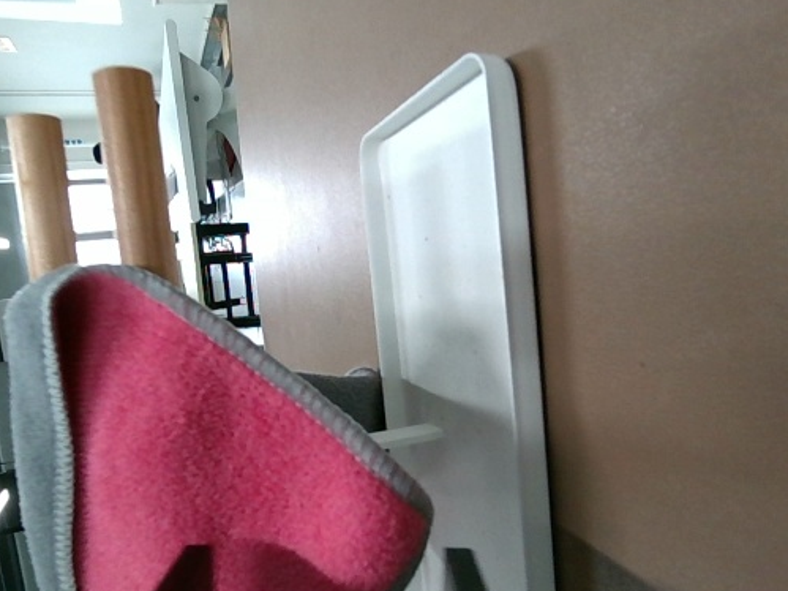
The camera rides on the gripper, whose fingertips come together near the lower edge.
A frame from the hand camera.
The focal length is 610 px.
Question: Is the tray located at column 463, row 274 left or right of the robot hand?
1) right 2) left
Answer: 1)

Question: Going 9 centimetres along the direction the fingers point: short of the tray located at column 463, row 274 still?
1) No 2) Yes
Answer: 1)

